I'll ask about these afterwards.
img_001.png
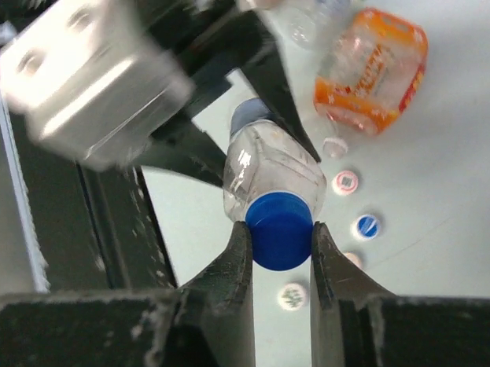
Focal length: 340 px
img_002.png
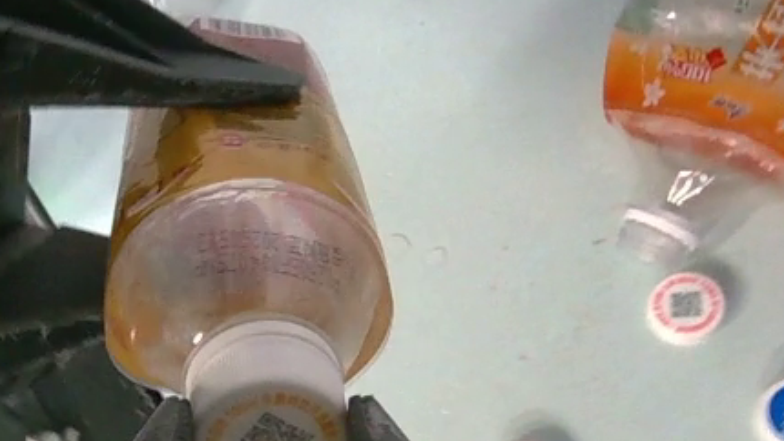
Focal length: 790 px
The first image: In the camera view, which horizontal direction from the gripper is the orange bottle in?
Right.
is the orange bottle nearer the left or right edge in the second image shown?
Left.
